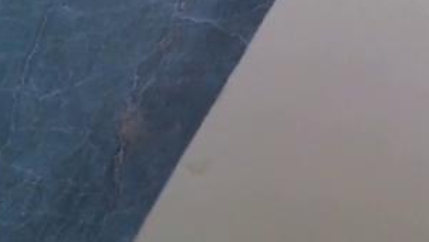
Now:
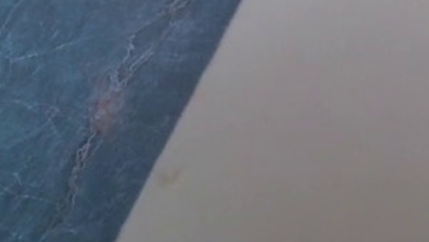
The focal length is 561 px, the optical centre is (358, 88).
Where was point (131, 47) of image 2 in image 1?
[136, 77]
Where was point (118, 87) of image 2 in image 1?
[134, 108]
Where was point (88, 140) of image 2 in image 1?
[121, 148]
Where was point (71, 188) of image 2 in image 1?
[117, 183]
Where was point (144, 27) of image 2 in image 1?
[143, 61]
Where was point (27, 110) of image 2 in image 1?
[65, 133]
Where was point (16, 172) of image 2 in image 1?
[69, 179]
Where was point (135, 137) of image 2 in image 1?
[157, 141]
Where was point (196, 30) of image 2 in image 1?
[185, 59]
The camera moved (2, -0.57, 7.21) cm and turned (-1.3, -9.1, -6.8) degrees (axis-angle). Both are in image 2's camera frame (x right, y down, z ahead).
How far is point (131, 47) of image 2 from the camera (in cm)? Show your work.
In image 1: (136, 77)
Lens distortion: small
Without the rotation = (136, 77) rotated by (1.3, 9.1, 6.8) degrees = (237, 45)
Shift in x = 237 - 131 = 106 px
Pixels from centre = 237 - 358 = -121 px
Depth = (focal length × move right - pixels from centre × move ahead) / shift = (561 × 2 - (-121) × 7.21) / 106 = (1122 - (-872.41)) / 106 = 1994.41 / 106 = 18.8 cm
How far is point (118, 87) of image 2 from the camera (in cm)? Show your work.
In image 1: (134, 108)
Lens distortion: small
Without the rotation = (134, 108) rotated by (1.3, 9.1, 6.8) degrees = (232, 74)
Shift in x = 232 - 118 = 114 px
Pixels from centre = 232 - 358 = -126 px
Depth = (focal length × move right - pixels from centre × move ahead) / shift = (561 × 2 - (-126) × 7.21) / 114 = (1122 - (-908.46)) / 114 = 2030.46 / 114 = 17.8 cm
